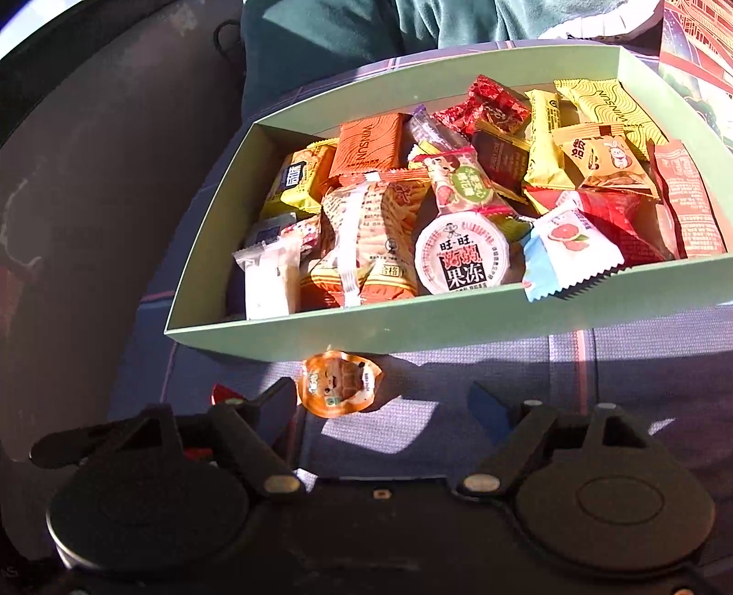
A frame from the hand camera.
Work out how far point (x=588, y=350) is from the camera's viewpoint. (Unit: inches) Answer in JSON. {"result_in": 6.1}
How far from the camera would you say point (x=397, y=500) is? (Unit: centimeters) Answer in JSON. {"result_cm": 5.3}
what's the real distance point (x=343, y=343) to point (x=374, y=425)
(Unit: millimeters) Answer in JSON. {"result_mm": 49}
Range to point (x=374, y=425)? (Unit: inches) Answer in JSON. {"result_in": 7.1}
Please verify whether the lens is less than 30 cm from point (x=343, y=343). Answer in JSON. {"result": true}
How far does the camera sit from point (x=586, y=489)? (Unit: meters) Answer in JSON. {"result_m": 0.047}
